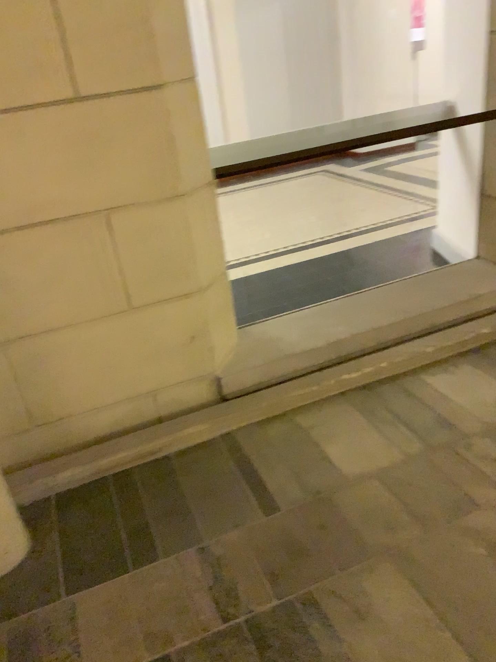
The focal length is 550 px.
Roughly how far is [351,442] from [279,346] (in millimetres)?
631

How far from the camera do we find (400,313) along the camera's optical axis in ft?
9.00

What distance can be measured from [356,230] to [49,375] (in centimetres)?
292

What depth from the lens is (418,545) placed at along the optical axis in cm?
164

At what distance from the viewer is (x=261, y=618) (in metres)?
1.50

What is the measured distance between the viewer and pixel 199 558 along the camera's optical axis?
170 cm

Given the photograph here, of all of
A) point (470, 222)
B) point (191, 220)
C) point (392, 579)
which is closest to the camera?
point (392, 579)

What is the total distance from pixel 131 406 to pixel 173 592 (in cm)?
92

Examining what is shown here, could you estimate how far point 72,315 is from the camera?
213cm

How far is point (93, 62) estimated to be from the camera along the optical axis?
1.82 metres

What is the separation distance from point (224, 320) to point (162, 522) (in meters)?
0.91

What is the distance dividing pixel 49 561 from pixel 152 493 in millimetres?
397

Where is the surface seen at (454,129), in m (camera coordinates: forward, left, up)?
(3.15, -1.19, 1.11)

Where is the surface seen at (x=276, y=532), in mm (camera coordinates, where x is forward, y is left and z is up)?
(1754, -94, -666)

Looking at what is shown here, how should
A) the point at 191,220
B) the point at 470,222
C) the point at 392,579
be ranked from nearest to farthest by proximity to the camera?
1. the point at 392,579
2. the point at 191,220
3. the point at 470,222

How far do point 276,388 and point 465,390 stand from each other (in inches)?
31.2

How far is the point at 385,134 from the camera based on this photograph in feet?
9.47

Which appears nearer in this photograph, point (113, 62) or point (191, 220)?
point (113, 62)

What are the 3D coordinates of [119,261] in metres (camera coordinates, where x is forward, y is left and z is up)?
(2.11, 0.49, 0.24)

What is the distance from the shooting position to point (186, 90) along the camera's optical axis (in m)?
1.99

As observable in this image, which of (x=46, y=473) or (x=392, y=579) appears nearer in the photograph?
(x=392, y=579)

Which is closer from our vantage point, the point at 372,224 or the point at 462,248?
the point at 462,248

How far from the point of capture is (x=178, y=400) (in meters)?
2.44
